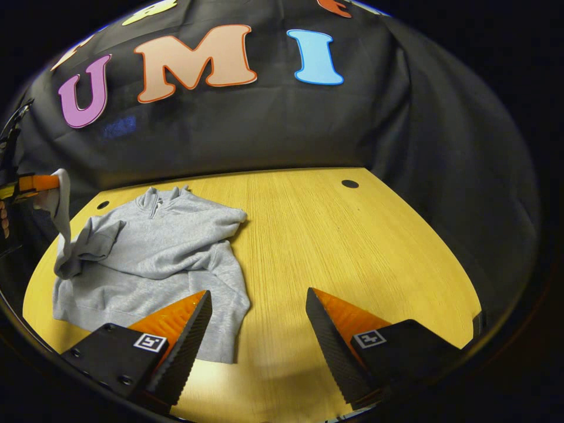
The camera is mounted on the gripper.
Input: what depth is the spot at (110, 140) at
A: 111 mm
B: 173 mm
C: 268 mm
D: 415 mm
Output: D
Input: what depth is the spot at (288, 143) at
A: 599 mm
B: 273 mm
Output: A
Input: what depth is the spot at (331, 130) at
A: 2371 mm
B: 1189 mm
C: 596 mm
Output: C
